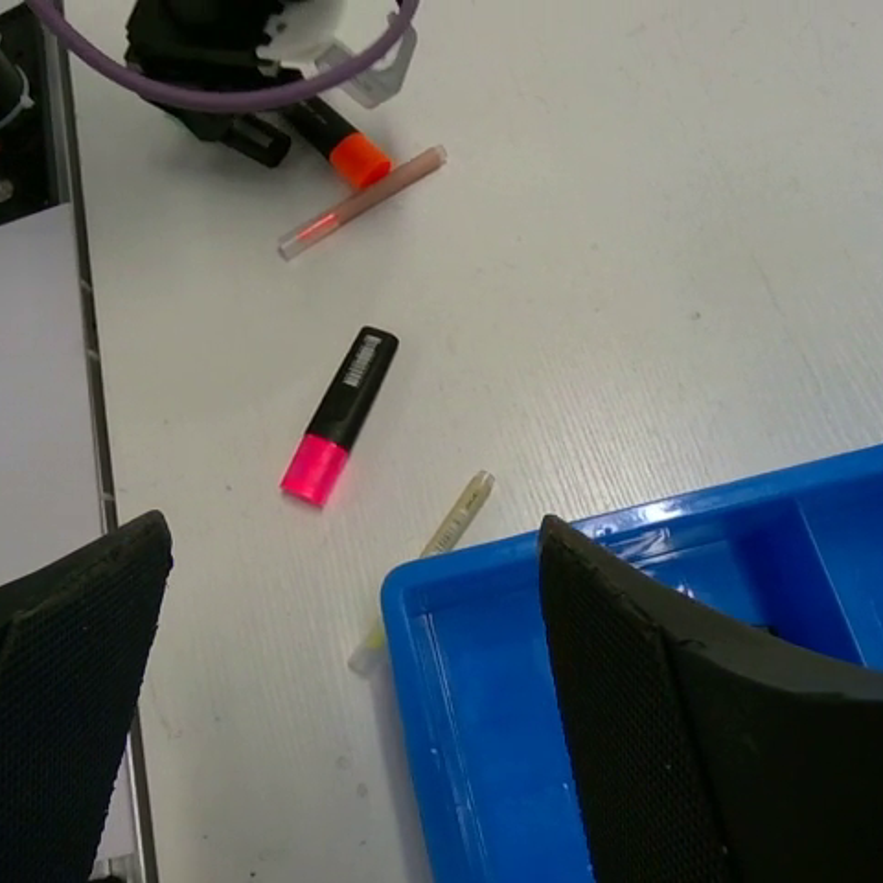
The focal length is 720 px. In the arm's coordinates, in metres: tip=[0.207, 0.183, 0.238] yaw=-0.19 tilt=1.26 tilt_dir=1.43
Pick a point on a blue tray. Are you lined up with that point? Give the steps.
Blue tray: pixel (815, 550)
Spot straight below the gripper: (431, 637)
Gap right in the picture ≈ 0.157 m
Gap up in the picture ≈ 0.028 m
Picture right, in the arm's axes = (cos(yaw), sin(yaw)) = (cos(-0.19), sin(-0.19)) = (0.982, -0.189)
Picture up, in the arm's axes = (-sin(yaw), cos(yaw)) = (0.189, 0.982)
Move = gap right · picture right + gap up · picture up = 0.157 · (0.982, -0.189) + 0.028 · (0.189, 0.982) = (0.159, -0.002) m
Goal = tip + move = (0.207, 0.183) + (0.159, -0.002) = (0.366, 0.181) m
Length of the move = √(0.159² + (-0.002)²) = 0.159 m
Lined up (within 0.02 m)? 0.159 ≥ 0.02, so no
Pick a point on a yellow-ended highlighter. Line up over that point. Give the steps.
Yellow-ended highlighter: pixel (366, 653)
Spot straight below the gripper: (431, 637)
Gap right in the picture ≈ -0.036 m
Gap up in the picture ≈ -0.003 m
Picture right, in the arm's axes = (cos(yaw), sin(yaw)) = (cos(-0.19), sin(-0.19)) = (0.982, -0.189)
Picture up, in the arm's axes = (-sin(yaw), cos(yaw)) = (0.189, 0.982)
Move = gap right · picture right + gap up · picture up = -0.036 · (0.982, -0.189) + (-0.003) · (0.189, 0.982) = (-0.036, 0.004) m
Goal = tip + move = (0.207, 0.183) + (-0.036, 0.004) = (0.171, 0.187) m
Length of the move = √((-0.036)² + 0.004²) = 0.036 m
Already lined up (within 0.02 m)? 0.036 ≥ 0.02, so no
